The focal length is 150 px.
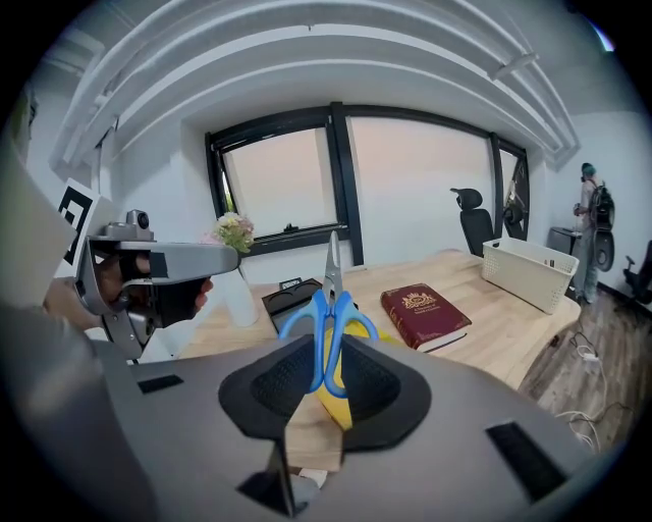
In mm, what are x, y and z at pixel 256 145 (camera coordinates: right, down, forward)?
(-530, -846, 926)

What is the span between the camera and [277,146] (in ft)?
3.116

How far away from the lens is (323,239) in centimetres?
107.2

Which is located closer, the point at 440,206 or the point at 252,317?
the point at 252,317

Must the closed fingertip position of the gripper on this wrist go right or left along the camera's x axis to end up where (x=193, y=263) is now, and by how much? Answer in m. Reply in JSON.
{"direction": "left", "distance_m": 0.103}

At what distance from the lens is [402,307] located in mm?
389

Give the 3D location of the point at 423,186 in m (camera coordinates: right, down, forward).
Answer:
(0.773, -0.594, 1.061)

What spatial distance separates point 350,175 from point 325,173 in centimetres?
25.0

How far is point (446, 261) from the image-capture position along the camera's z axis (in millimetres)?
694

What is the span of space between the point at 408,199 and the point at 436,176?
363 mm

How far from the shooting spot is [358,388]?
0.263ft

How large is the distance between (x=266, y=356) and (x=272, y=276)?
1170mm

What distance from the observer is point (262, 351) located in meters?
0.074

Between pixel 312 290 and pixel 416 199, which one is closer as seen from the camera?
pixel 312 290

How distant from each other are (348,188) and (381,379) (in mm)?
1031

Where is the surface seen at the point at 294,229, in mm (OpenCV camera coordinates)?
(-261, -235, 1196)

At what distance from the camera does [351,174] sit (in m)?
0.919

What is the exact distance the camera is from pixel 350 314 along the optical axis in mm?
114

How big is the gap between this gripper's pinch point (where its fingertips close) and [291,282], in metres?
0.656

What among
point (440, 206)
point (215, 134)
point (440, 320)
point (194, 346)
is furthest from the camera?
point (440, 206)

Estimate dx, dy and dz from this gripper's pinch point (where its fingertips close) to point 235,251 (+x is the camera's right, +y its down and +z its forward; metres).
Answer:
(-0.080, -0.061, 0.027)

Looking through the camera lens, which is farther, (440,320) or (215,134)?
(215,134)

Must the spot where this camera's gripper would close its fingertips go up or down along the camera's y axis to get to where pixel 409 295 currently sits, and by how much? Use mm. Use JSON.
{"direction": "down", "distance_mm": 56}

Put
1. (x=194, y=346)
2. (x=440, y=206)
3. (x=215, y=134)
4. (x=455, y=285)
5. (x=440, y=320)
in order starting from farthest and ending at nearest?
1. (x=440, y=206)
2. (x=215, y=134)
3. (x=455, y=285)
4. (x=194, y=346)
5. (x=440, y=320)

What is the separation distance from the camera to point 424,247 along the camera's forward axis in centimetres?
120.0

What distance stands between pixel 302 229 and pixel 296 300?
32.40 inches

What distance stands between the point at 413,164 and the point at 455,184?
49.0cm
